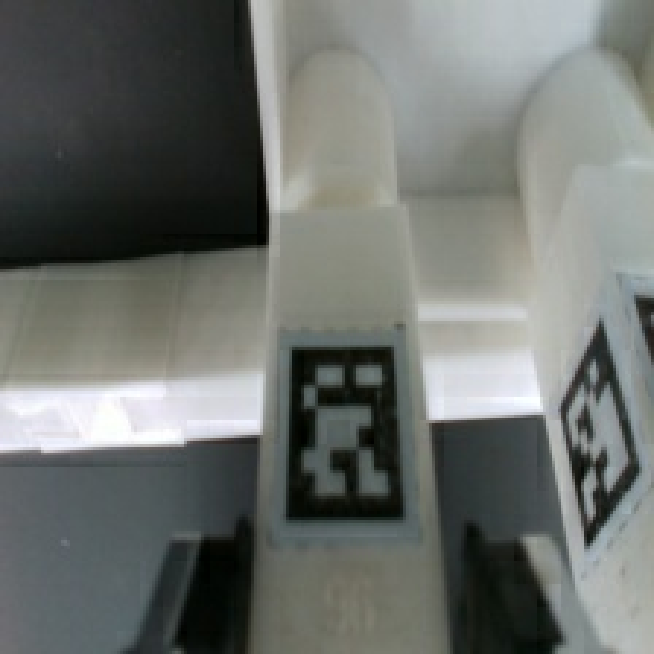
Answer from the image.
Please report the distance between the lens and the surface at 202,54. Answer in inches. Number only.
5.1
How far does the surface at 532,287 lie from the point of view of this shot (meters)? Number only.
0.138
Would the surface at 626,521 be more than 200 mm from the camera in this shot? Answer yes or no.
No.
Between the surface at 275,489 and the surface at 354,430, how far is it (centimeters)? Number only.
1.4
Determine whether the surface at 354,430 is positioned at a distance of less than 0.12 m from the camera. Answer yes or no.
Yes.
